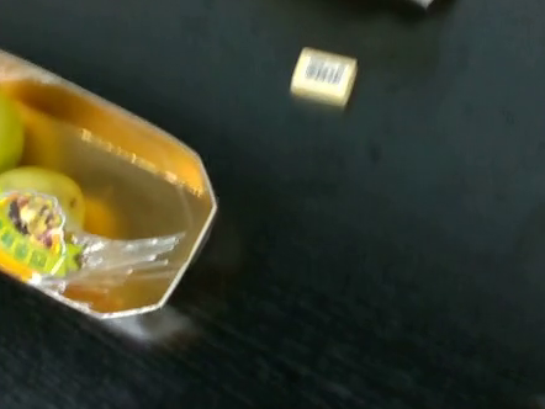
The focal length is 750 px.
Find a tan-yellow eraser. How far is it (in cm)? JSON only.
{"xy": [323, 76], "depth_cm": 43.8}
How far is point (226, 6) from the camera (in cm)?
46.4
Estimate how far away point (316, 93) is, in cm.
43.6
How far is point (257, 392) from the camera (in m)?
0.39
